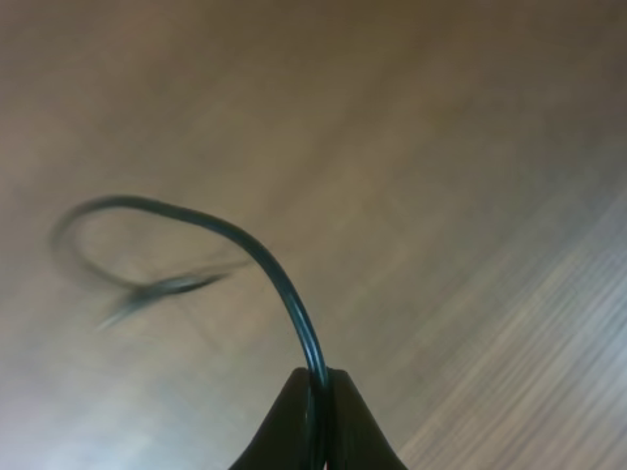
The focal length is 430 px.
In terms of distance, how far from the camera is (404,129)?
0.29 meters

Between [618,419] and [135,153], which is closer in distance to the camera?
[618,419]

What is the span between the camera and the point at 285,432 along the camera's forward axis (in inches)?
2.54

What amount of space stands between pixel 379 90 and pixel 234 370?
0.693 ft

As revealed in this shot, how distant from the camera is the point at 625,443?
0.780 ft

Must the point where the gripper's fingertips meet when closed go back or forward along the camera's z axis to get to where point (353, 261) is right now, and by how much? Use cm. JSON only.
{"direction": "forward", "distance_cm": 18.0}

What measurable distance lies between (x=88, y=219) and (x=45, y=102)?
10.3 cm

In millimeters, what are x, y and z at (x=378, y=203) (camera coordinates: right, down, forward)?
(43, -21, 279)

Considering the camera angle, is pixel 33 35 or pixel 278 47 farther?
pixel 33 35

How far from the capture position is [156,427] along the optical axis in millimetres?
271

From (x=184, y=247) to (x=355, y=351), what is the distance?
13.3cm

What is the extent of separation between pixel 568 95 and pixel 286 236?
0.691ft

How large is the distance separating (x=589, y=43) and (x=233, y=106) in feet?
0.82

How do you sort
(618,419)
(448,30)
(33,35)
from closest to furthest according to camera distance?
(618,419)
(448,30)
(33,35)

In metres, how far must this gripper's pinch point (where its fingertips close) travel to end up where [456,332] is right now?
0.19

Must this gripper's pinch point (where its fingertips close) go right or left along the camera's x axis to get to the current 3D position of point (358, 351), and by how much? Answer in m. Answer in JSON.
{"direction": "right", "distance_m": 0.026}

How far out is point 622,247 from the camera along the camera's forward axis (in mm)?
256

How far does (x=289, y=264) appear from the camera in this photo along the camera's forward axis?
0.915 ft

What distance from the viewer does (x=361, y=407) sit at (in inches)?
2.81

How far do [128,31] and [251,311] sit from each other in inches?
9.27

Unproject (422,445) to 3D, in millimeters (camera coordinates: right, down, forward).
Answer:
(65, 126, 250)

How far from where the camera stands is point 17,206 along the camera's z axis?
311 mm

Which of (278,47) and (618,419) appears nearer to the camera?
(618,419)

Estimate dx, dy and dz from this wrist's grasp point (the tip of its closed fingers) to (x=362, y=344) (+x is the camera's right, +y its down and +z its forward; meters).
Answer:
(0.029, 0.034, 0.170)

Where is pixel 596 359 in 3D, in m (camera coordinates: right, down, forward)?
(0.169, 0.074, 0.247)

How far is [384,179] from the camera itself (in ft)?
0.92

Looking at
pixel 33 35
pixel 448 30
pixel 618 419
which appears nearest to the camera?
pixel 618 419
